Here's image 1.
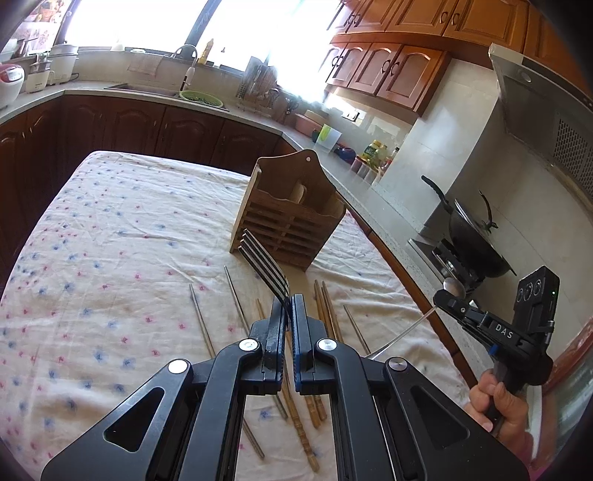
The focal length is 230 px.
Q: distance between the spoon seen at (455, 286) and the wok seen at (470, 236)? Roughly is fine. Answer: ~0.50 m
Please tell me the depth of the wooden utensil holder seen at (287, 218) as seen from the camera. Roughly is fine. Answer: ~0.34 m
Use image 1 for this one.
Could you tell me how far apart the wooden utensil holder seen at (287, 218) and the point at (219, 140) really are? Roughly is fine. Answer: ~1.11 m
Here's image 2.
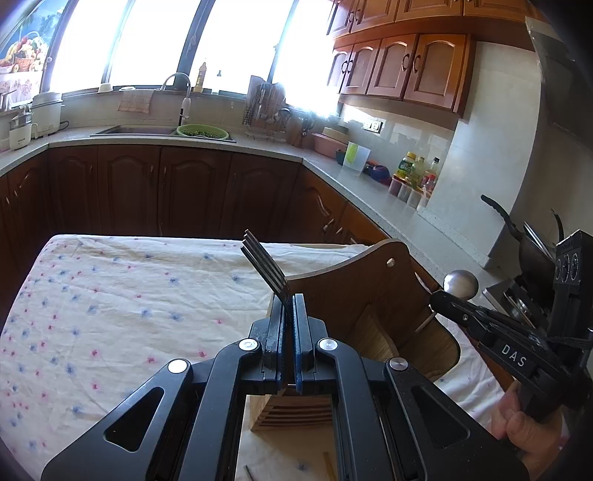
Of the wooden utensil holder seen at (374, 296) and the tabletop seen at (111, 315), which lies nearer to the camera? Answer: The wooden utensil holder
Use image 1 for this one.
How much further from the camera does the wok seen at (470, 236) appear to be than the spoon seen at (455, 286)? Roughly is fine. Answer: ~0.32 m
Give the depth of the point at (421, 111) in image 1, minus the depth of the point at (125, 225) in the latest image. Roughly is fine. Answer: -0.22 m
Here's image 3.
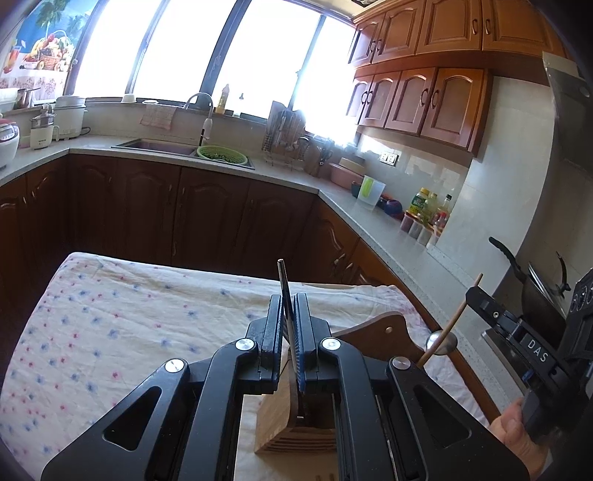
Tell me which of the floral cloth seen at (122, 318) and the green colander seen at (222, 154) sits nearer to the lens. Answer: The floral cloth
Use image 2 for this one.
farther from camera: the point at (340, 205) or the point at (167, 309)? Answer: The point at (340, 205)
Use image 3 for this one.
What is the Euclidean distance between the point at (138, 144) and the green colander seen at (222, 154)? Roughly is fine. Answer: ~0.59 m
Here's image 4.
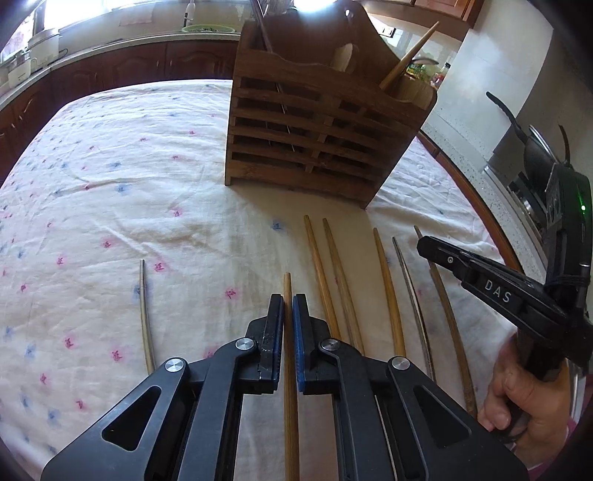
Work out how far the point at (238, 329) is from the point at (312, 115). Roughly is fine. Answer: ~0.15 m
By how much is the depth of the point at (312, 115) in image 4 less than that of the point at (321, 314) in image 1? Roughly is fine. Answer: 0.19 m
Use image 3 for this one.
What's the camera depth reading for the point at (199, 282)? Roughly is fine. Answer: ~0.38 m
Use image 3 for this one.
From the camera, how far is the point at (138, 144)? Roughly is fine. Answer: ~1.14 m
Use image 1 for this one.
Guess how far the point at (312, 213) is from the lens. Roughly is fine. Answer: ~0.33 m
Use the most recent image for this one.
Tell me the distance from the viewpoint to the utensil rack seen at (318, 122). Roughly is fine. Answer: ~0.15 m
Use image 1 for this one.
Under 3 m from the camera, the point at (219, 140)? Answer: Yes
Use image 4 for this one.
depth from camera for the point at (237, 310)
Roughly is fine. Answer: ~0.13 m
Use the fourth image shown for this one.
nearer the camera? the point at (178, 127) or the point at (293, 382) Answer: The point at (293, 382)
